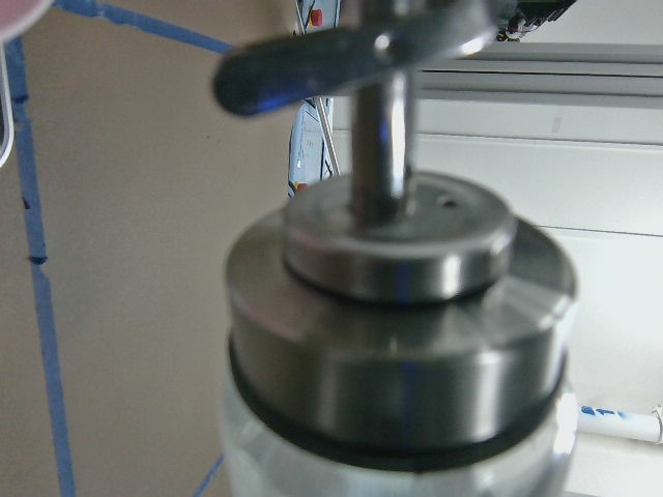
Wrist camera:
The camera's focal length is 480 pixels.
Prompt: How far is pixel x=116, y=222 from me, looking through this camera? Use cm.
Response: 29.7 cm

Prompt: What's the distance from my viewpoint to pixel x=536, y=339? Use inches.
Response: 7.1 in

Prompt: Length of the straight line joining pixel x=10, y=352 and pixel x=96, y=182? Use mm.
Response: 102 mm

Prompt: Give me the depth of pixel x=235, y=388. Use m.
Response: 0.190 m

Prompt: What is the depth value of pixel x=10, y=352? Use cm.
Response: 23.0 cm

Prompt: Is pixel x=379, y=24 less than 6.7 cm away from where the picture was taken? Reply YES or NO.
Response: NO

